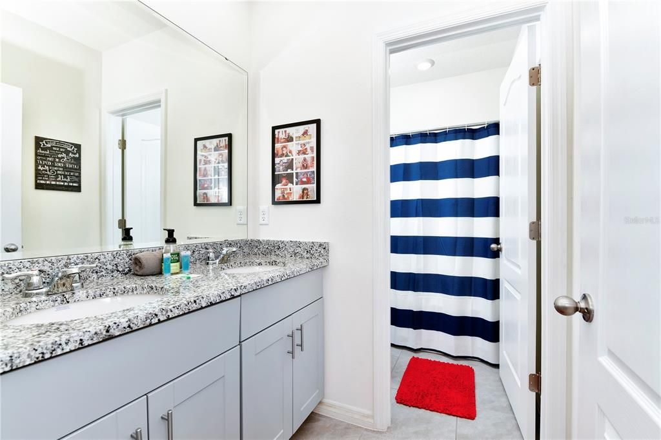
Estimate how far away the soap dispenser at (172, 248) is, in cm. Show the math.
Edges: (169, 228), (173, 274)
Real size: about 20.5 cm
Size in the image = sqrt((173 - 169)^2 + (274 - 228)^2) = 46 px
Focal length: about 300 px
Distance from the camera = focal length * real size / size in the image = 300 * 20.5 / 46 = 133.7 cm
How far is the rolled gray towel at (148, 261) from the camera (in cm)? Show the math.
Edges: (131, 263), (162, 263)
Real size: about 12.9 cm
Size in the image = 162 - 131 = 31 px
Distance from the camera = focal length * real size / size in the image = 300 * 12.9 / 31 = 124.8 cm
